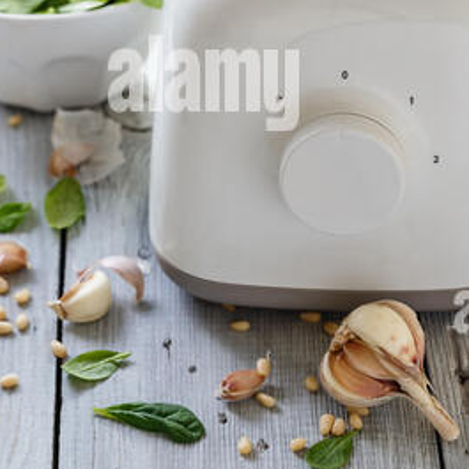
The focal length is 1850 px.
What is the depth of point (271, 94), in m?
0.734
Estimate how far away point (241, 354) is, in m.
0.788
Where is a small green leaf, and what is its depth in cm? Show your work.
Position in the image: (156, 420)
Opposite edges: (96, 407), (204, 429)
Span in pixels = √((204 - 96)² + (429 - 407)²) = 110 px
Actual span ≈ 4.5 cm
Distance = focal length · actual span / span in pixels = 1850 · 4.5 / 110 = 75.7 cm
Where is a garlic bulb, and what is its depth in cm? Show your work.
Position in the image: (383, 363)
Opposite edges: (342, 322), (457, 438)
Span in pixels = √((457 - 342)² + (438 - 322)²) = 163 px
Actual span ≈ 6.7 cm
Distance = focal length · actual span / span in pixels = 1850 · 6.7 / 163 = 76.0 cm
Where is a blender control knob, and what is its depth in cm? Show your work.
Position in the image: (344, 174)
Opposite edges: (280, 177), (404, 170)
Span in pixels = √((404 - 280)² + (177 - 170)²) = 124 px
Actual span ≈ 4.9 cm
Distance = focal length · actual span / span in pixels = 1850 · 4.9 / 124 = 73.1 cm
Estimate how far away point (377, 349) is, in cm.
75.4
